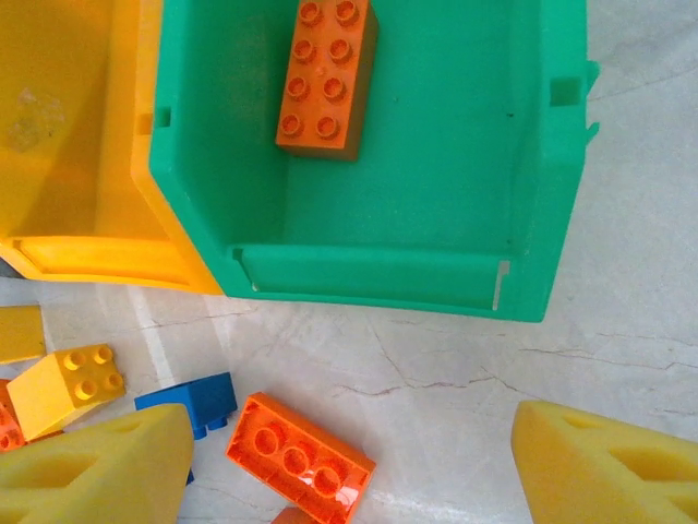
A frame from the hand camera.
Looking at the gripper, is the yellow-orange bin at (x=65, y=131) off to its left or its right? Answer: Going by the photo, left.
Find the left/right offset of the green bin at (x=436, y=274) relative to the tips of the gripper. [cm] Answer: Roughly 2.9 centimeters right.
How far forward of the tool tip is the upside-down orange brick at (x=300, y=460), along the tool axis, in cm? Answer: About 6.3 centimeters.
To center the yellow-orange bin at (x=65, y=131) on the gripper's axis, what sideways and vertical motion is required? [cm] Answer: It's 14.8 centimeters left and 3.6 centimeters up.
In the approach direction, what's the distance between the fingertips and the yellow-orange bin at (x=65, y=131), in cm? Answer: 16.1 centimeters from the fingertips.
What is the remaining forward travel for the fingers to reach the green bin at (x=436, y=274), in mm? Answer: It's 56 millimeters.
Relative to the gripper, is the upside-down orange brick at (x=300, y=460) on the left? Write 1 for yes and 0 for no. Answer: 1
